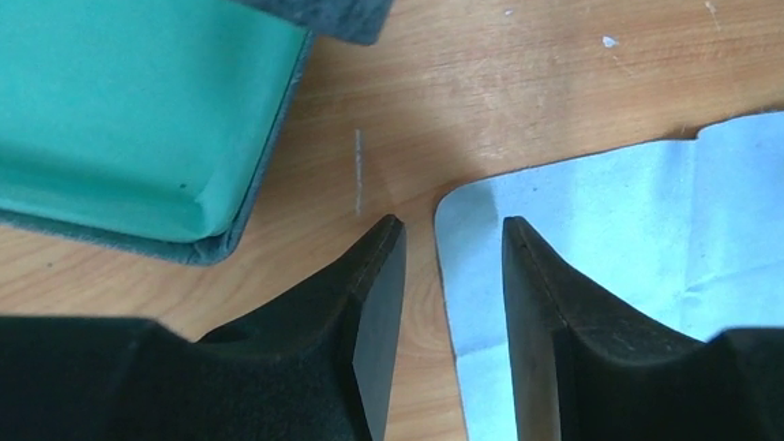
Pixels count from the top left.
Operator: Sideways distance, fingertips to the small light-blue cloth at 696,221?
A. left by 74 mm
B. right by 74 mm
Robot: B. right by 74 mm
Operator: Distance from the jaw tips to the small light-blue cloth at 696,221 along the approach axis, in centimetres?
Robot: 1.8 cm.
